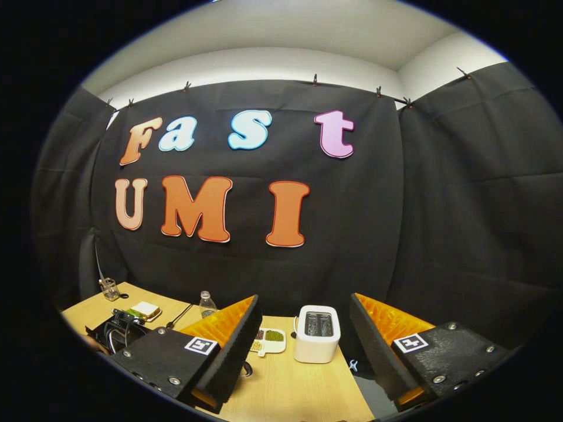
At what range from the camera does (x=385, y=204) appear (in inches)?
29.25

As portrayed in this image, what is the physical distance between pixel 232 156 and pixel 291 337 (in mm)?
846

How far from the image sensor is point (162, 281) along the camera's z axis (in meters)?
0.818

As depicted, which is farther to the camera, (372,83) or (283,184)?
(372,83)

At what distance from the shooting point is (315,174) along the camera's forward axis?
753 mm

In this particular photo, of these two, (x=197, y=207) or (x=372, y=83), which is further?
(x=372, y=83)

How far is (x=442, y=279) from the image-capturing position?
1.515 feet

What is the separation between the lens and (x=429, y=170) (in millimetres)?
629

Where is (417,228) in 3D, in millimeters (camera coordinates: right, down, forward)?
(595, 88, 669)

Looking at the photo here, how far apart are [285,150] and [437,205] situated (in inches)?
27.09

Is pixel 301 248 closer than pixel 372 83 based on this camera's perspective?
Yes

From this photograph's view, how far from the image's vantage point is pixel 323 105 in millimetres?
760

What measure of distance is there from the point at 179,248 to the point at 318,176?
0.745 meters

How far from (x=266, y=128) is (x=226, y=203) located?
403mm

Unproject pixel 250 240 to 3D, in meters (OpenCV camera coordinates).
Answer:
(-0.133, 0.142, 0.789)

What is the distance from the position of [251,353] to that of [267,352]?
54mm

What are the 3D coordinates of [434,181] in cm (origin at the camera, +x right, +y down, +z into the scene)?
(64.3, -15.1, 59.7)

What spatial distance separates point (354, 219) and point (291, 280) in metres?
0.419

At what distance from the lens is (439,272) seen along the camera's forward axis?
0.487 m

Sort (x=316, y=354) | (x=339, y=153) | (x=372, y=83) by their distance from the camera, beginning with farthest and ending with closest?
(x=372, y=83)
(x=339, y=153)
(x=316, y=354)

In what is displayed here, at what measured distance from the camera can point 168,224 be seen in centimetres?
77.2

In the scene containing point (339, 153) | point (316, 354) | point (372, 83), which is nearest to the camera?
point (316, 354)

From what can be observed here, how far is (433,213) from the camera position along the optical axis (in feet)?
1.936
